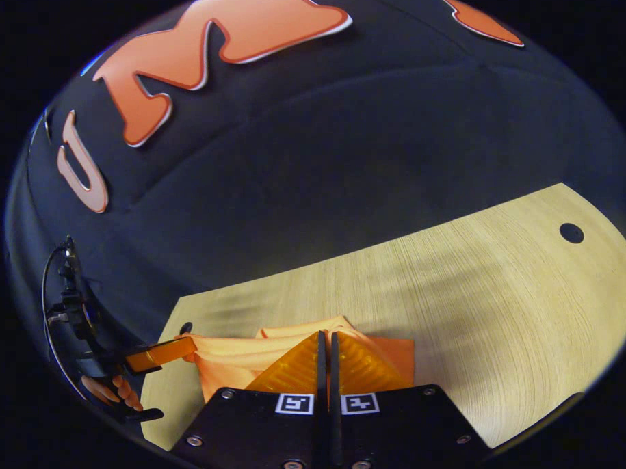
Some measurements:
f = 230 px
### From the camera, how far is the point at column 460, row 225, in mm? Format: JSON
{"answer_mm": 316}

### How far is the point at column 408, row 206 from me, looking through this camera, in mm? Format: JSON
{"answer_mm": 310}

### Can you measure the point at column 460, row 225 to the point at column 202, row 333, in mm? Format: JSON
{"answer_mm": 551}

